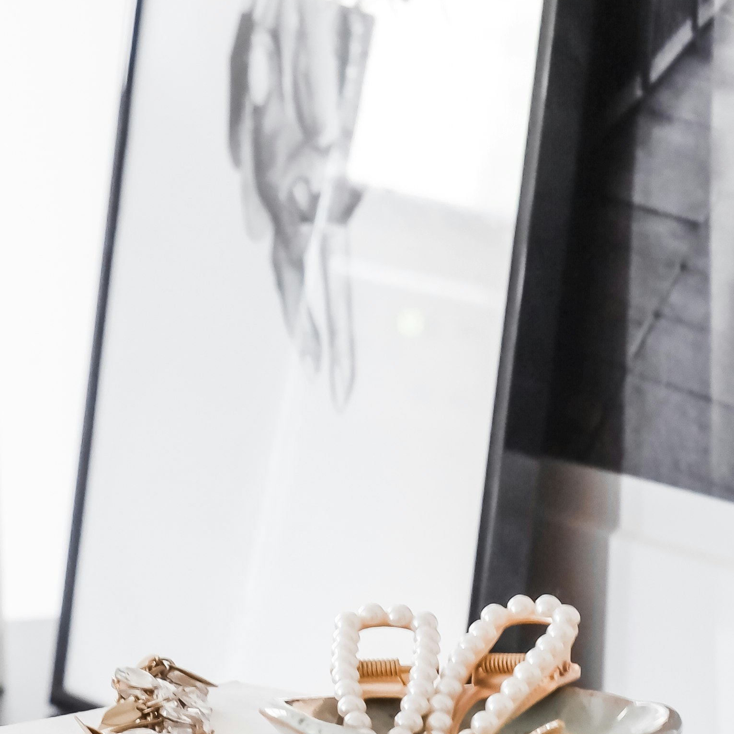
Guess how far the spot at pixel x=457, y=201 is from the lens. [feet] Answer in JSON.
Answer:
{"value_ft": 4.7}
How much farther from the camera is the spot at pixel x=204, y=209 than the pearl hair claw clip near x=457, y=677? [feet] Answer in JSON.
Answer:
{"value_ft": 1.9}
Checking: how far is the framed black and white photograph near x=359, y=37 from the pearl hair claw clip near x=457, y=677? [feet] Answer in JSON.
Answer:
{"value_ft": 1.8}
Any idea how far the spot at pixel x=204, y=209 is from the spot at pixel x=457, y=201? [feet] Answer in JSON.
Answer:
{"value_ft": 0.5}
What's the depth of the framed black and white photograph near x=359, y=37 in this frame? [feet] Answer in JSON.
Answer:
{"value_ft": 4.9}
